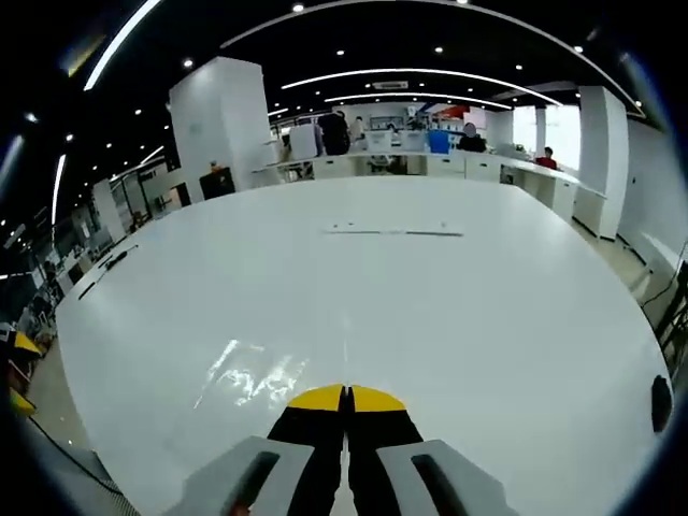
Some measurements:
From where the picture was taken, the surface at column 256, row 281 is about 14.2 in away.
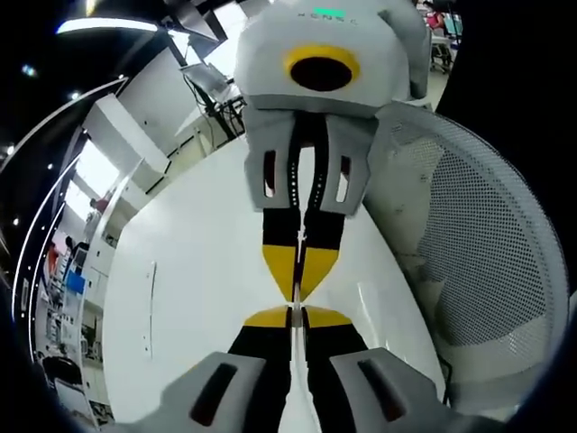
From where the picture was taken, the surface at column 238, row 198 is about 18.3 in away.
